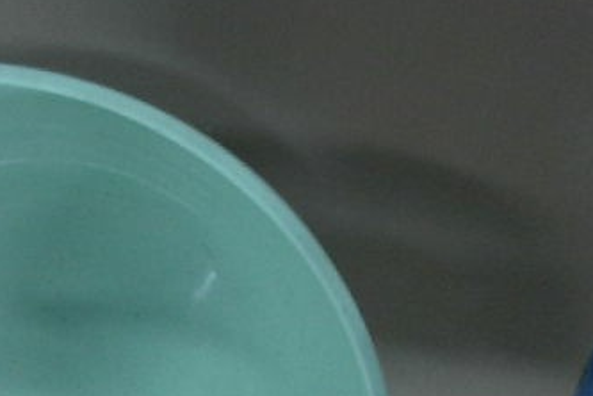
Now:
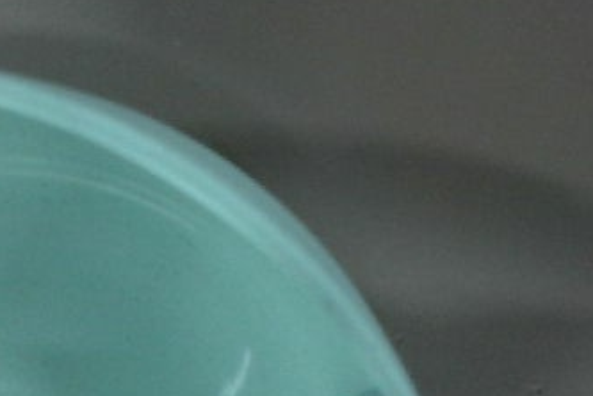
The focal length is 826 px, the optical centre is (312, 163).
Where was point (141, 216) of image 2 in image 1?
[172, 266]
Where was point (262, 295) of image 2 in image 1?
[266, 332]
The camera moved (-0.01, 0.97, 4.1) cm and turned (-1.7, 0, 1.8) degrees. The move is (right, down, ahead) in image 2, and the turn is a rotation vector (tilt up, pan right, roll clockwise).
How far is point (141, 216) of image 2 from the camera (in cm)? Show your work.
In image 1: (172, 266)
Lens distortion: small
With the camera's turn undone = (172, 266) rotated by (1.7, 0, -1.8) degrees = (175, 246)
Parallax in x = 175 − 141 = 34 px
Pixels from centre = 175 − 312 = -137 px
Depth = (focal length × move right − pixels from centre × move ahead) / parallax = (826 × (-0.01) − (-137) × 4.1) / 34 = (-8.26 − (-561.7)) / 34 = 553.44 / 34 = 16.3 cm
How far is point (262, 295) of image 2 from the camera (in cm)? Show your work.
In image 1: (266, 332)
Lens distortion: small
With the camera's turn undone = (266, 332) rotated by (1.7, 0, -1.8) degrees = (271, 308)
Parallax in y = 308 − 295 = 13 px
Pixels from centre = 308 − 163 = 145 px
Depth = (focal length × move down − pixels from centre × move ahead) / parallax = (826 × 0.97 − 145 × 4.1) / 13 = (801.22 − 594.5) / 13 = 206.72 / 13 = 15.9 cm
